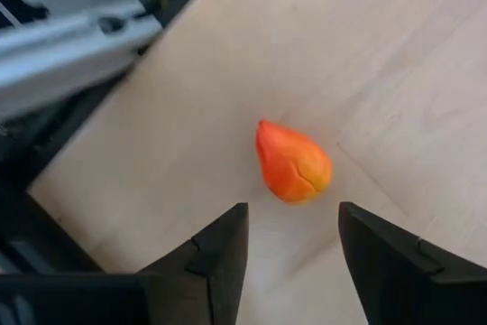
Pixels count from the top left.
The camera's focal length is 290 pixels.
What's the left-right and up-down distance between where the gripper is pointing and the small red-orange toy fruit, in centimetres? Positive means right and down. (0.1, -1.9)
